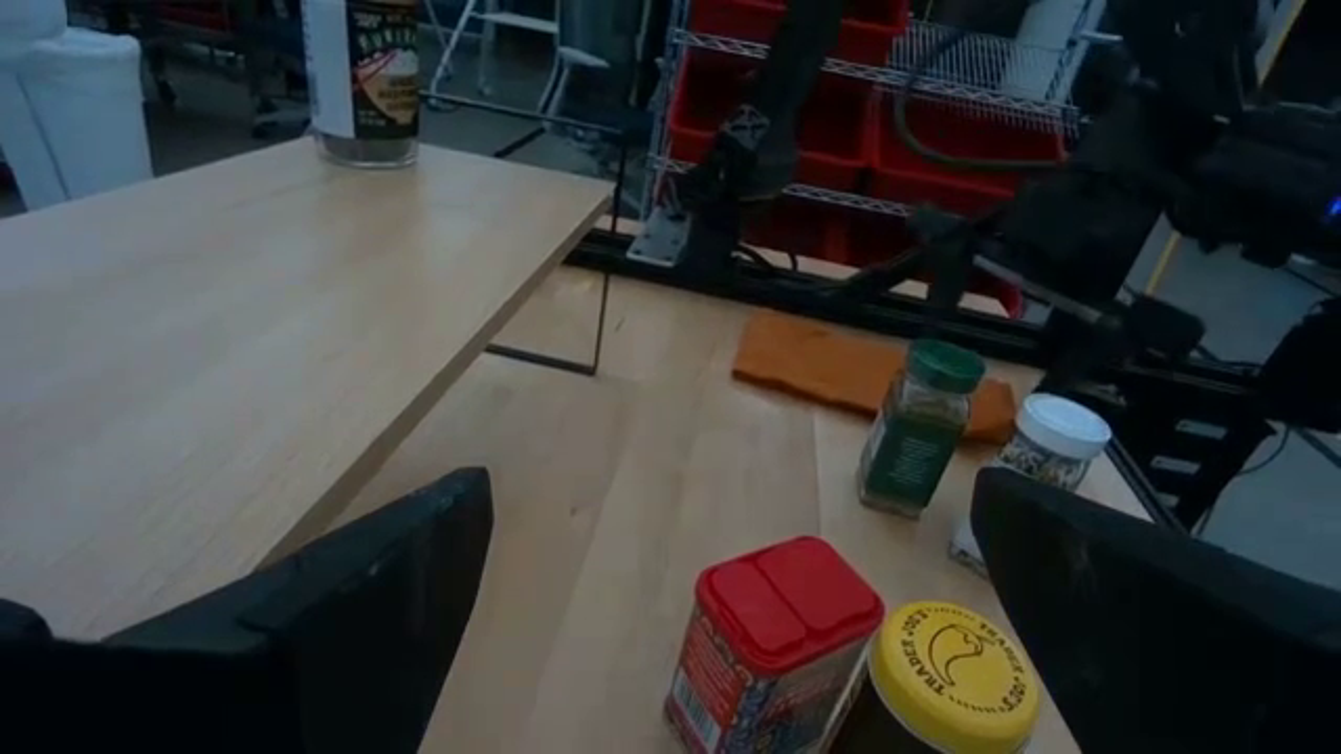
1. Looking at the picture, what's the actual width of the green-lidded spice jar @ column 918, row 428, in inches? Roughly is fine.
2 in
